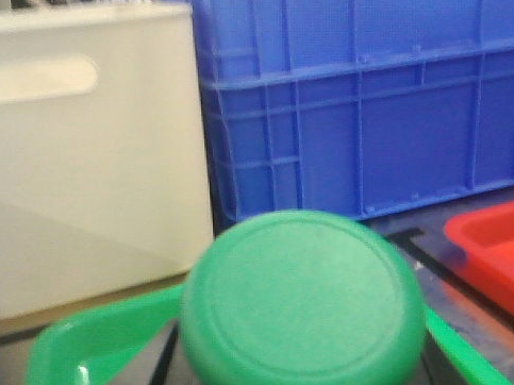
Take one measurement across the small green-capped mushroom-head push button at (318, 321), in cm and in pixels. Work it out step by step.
Actual size ~ 3.6 cm
Opposite edges: (181, 321), (423, 321)
Size in pixels = 423 - 181 = 242 px
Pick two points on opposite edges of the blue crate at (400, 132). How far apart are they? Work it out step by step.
Actual size ~ 15.6 cm
Opposite edges: (391, 64), (411, 208)
Size in pixels = sqrt((411 - 391)**2 + (208 - 64)**2) = 145 px
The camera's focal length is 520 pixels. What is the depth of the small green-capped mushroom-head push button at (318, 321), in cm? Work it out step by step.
Distance = focal length * actual size / size in pixels = 520 * 3.6 / 242 = 7.7 cm
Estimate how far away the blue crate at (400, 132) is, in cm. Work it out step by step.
Distance = focal length * actual size / size in pixels = 520 * 15.6 / 145 = 55.9 cm
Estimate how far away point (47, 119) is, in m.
0.385
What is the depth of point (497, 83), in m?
0.554
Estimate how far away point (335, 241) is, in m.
0.086
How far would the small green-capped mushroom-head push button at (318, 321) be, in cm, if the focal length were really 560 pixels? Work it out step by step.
Distance = focal length * actual size / size in pixels = 560 * 3.6 / 242 = 8.3 cm
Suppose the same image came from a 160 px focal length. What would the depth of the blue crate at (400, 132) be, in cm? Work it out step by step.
Distance = focal length * actual size / size in pixels = 160 * 15.6 / 145 = 17.2 cm
